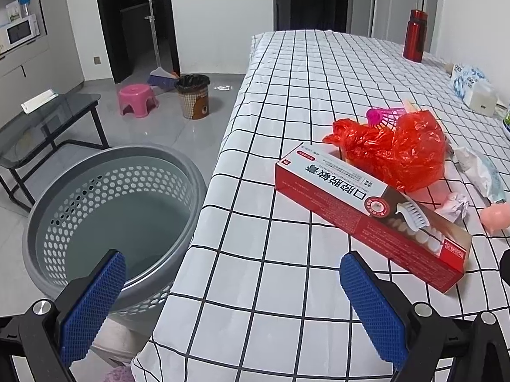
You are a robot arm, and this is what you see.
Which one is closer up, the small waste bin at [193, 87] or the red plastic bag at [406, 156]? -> Going with the red plastic bag.
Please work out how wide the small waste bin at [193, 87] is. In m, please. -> 0.206 metres, roughly.
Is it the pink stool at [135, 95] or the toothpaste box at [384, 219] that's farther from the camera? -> The pink stool is deeper.
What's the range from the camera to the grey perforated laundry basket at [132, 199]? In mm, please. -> Roughly 453 millimetres.
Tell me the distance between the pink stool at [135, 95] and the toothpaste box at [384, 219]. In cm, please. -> Straight line: 202.9 centimetres.
